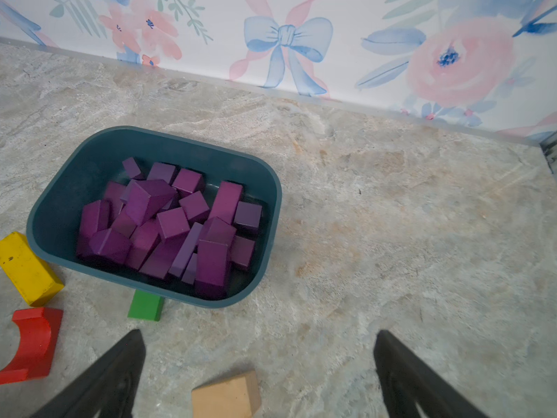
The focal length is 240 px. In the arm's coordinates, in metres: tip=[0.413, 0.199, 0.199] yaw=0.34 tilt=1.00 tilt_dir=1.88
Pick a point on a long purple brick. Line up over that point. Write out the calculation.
Long purple brick: pixel (157, 264)
Spot straight below the gripper: (257, 352)
Gap right in the image ≈ -0.113 m
Gap up in the image ≈ 0.078 m
Image right, in the arm's axes = (cos(yaw), sin(yaw)) = (cos(0.34), sin(0.34)) = (0.943, 0.333)
Image up, in the arm's axes = (-sin(yaw), cos(yaw)) = (-0.333, 0.943)
Move = gap right × image right + gap up × image up = -0.113 × (0.943, 0.333) + 0.078 × (-0.333, 0.943) = (-0.133, 0.036) m
Goal = tip + move = (0.413, 0.199) + (-0.133, 0.036) = (0.280, 0.235) m
Length of the move = √((-0.133)² + 0.036²) = 0.138 m
Lined up before the move (within 0.02 m)? 0.138 ≥ 0.02, so no
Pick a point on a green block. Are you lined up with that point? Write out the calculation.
Green block: pixel (146, 303)
Spot straight below the gripper: (257, 352)
Gap right in the image ≈ -0.119 m
Gap up in the image ≈ 0.041 m
Image right, in the arm's axes = (cos(yaw), sin(yaw)) = (cos(0.34), sin(0.34)) = (0.943, 0.333)
Image up, in the arm's axes = (-sin(yaw), cos(yaw)) = (-0.333, 0.943)
Move = gap right × image right + gap up × image up = -0.119 × (0.943, 0.333) + 0.041 × (-0.333, 0.943) = (-0.126, -0.001) m
Goal = tip + move = (0.413, 0.199) + (-0.126, -0.001) = (0.287, 0.198) m
Length of the move = √((-0.126)² + (-0.001)²) = 0.126 m
Lined up (within 0.02 m)? 0.126 ≥ 0.02, so no
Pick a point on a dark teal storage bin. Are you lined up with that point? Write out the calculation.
Dark teal storage bin: pixel (92, 166)
Spot straight below the gripper: (257, 352)
Gap right in the image ≈ -0.204 m
Gap up in the image ≈ 0.179 m
Image right, in the arm's axes = (cos(yaw), sin(yaw)) = (cos(0.34), sin(0.34)) = (0.943, 0.333)
Image up, in the arm's axes = (-sin(yaw), cos(yaw)) = (-0.333, 0.943)
Move = gap right × image right + gap up × image up = -0.204 × (0.943, 0.333) + 0.179 × (-0.333, 0.943) = (-0.252, 0.101) m
Goal = tip + move = (0.413, 0.199) + (-0.252, 0.101) = (0.161, 0.300) m
Length of the move = √((-0.252)² + 0.101²) = 0.271 m
Lined up (within 0.02 m)? 0.271 ≥ 0.02, so no
